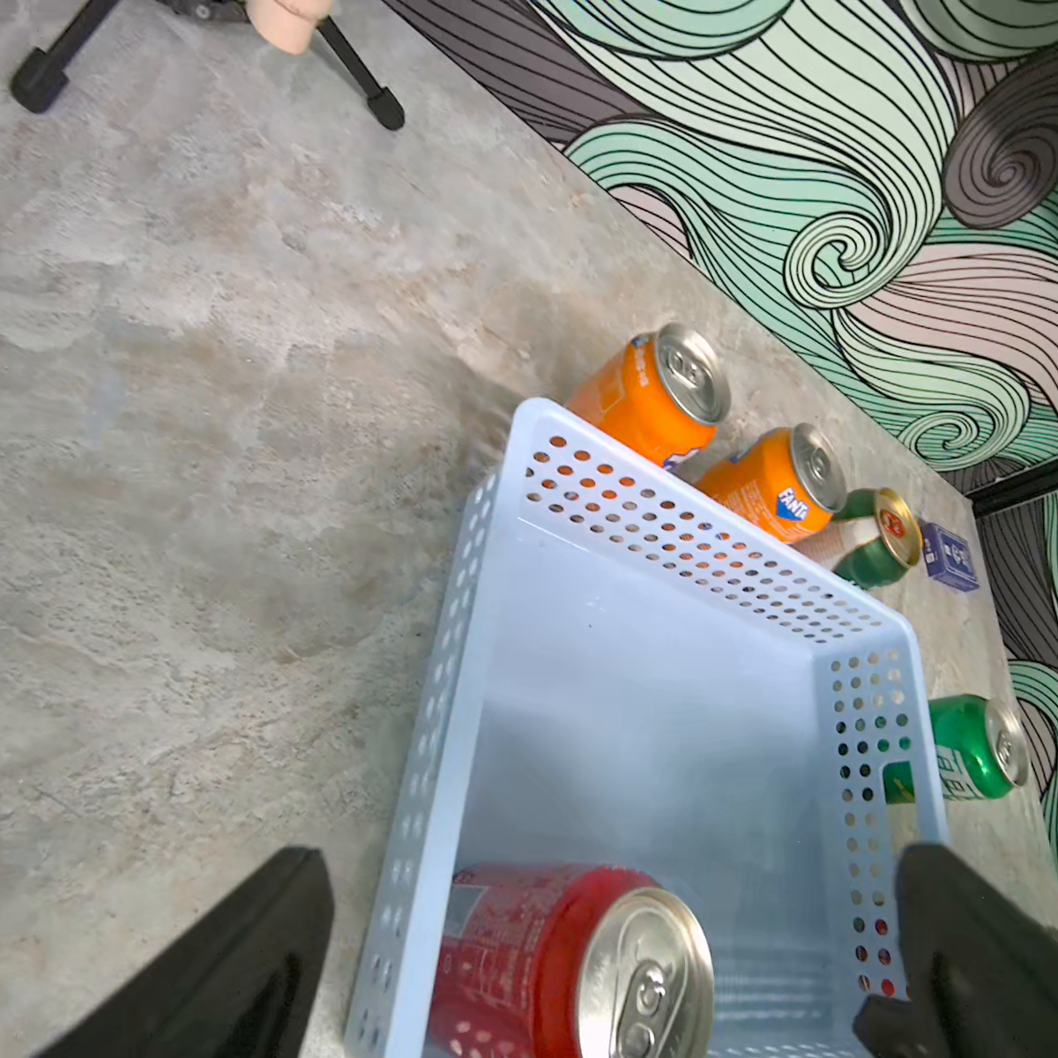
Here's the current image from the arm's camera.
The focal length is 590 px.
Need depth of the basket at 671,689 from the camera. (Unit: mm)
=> 373 mm
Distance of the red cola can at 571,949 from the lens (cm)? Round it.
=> 17 cm
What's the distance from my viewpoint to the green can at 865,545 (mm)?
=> 385 mm
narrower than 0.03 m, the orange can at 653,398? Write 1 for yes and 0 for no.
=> 0
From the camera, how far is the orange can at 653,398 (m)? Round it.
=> 0.29 m
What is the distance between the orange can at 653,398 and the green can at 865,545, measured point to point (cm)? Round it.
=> 19 cm
